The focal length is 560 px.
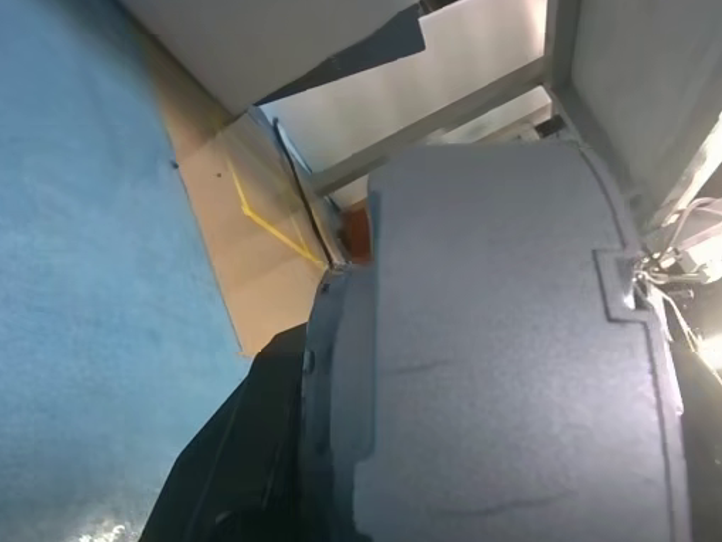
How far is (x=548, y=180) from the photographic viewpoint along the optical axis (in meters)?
0.071

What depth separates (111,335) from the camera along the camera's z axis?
254mm

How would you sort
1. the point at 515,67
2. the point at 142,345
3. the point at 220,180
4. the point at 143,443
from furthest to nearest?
the point at 515,67 > the point at 220,180 > the point at 142,345 > the point at 143,443

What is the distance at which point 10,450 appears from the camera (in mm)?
178

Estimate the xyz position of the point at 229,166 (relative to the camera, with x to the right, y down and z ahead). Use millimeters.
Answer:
(-129, -103, 564)

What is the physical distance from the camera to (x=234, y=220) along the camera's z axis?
1.617 ft

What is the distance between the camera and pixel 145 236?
332 millimetres

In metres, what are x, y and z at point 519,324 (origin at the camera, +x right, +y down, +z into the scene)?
(0.018, 0.006, 0.060)

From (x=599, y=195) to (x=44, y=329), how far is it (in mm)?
214

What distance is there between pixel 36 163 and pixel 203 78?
38.8 cm

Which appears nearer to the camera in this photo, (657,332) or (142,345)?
(657,332)

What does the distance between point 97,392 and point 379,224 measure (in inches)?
7.83

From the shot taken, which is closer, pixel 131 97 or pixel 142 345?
pixel 142 345

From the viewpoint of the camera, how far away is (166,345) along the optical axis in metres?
0.292

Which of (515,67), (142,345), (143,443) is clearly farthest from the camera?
(515,67)

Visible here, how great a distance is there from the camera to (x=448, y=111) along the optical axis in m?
0.919

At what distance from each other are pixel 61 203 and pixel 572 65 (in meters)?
0.755

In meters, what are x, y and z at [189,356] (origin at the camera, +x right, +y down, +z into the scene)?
(-0.092, 0.047, 0.308)

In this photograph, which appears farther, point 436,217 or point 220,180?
point 220,180

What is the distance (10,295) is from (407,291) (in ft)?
0.657

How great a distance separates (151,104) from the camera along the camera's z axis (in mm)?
449

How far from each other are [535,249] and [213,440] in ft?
0.145

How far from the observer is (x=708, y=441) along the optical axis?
2.55 inches
